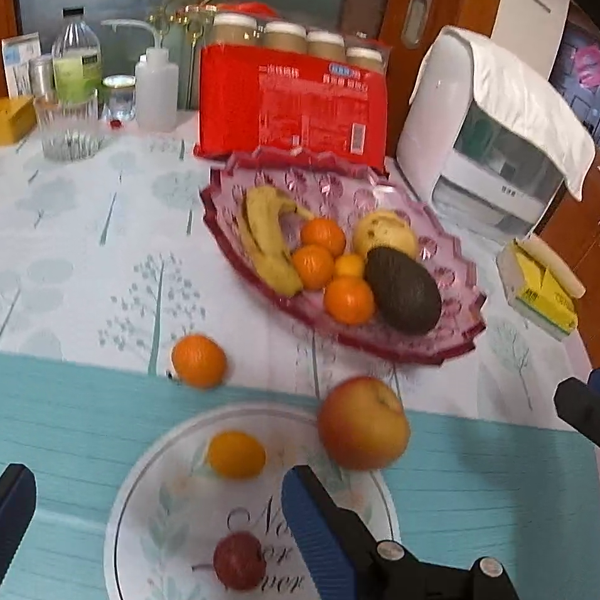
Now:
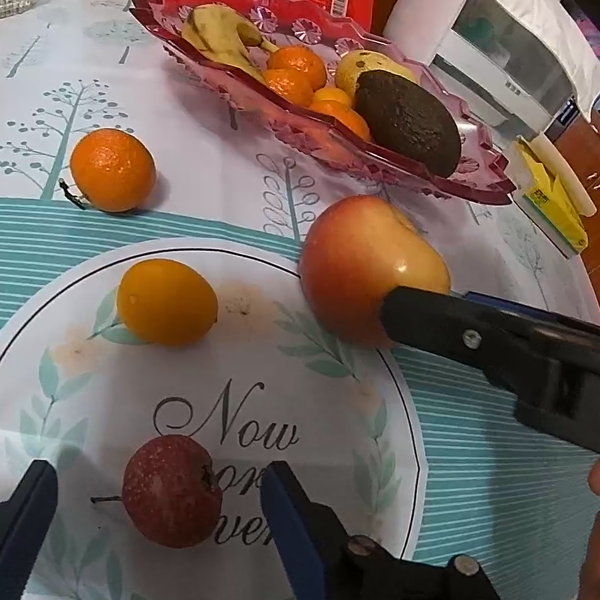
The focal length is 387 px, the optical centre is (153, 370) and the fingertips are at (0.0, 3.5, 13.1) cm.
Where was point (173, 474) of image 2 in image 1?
[242, 552]
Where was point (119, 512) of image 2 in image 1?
[207, 574]
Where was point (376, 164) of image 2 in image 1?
[372, 343]
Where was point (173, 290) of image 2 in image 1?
[239, 447]
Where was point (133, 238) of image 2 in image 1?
[212, 405]
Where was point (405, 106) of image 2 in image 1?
[399, 284]
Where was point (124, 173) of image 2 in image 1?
[208, 370]
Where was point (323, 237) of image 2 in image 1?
[330, 410]
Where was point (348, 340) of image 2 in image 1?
[348, 468]
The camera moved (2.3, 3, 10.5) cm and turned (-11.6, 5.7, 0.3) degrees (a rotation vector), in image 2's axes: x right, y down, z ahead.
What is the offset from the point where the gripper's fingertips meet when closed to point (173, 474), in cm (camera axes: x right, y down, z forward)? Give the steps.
Match in image 1: (242, 552)
Lens distortion: too large to triangulate
Estimated depth ≈ 10.8 cm
Right of the camera = (x − centre x) × depth ÷ focal length = (173 − 153) × 10.8 ÷ 387 = 0.6 cm
Down from the camera = (y − centre y) × depth ÷ focal length = (474 − 370) × 10.8 ÷ 387 = 2.9 cm
Offset = (right, down, depth) − fingertips = (0.6, 2.9, 10.8) − (0.0, 3.5, 13.1) = (0.6, -0.6, -2.3) cm
Is that point where the fingertips would close? maybe
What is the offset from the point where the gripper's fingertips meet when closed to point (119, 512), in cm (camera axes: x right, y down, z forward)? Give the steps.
Match in image 1: (207, 574)
Lens distortion: too large to triangulate
Estimated depth ≈ 13.1 cm
Right of the camera ≈ -1.2 cm
Down from the camera ≈ 5.1 cm
Offset = (right, down, depth) − fingertips = (-1.2, 5.1, 13.1) − (0.0, 3.5, 13.1) = (-1.2, 1.6, 0.0) cm
Is that point where the fingertips would close? maybe
